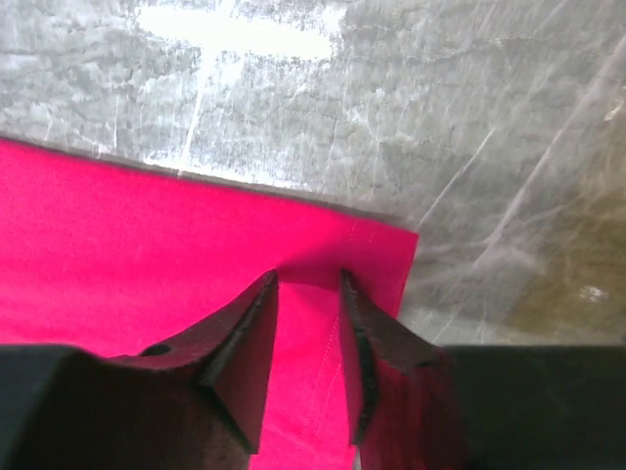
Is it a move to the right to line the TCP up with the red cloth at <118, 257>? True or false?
false
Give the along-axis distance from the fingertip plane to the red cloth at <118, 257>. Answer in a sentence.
For the fingertips to be even with the red cloth at <118, 257>, the arm must advance 21 mm.
